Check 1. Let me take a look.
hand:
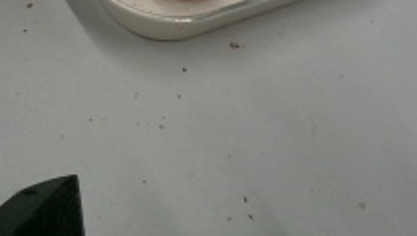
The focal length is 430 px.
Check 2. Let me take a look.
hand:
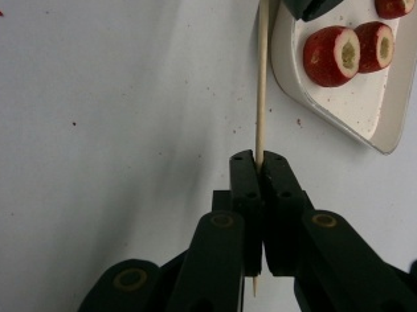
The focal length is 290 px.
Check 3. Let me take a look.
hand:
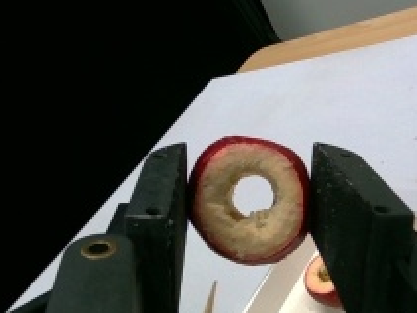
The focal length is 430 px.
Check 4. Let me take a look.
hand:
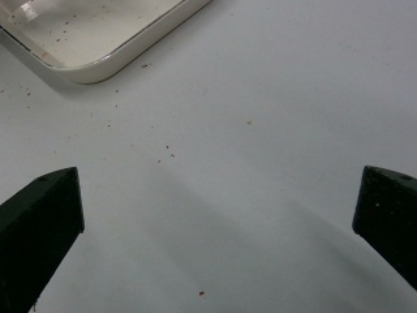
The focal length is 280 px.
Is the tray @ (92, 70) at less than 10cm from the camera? no
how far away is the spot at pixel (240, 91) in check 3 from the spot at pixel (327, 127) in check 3 Roughly 19.0cm.
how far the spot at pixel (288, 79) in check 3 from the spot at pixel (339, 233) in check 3 Around 41.7cm, point to point.
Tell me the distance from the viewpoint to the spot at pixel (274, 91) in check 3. I'd estimate 47.9cm.
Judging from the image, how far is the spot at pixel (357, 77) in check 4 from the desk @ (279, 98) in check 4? They're about 4.5cm apart.
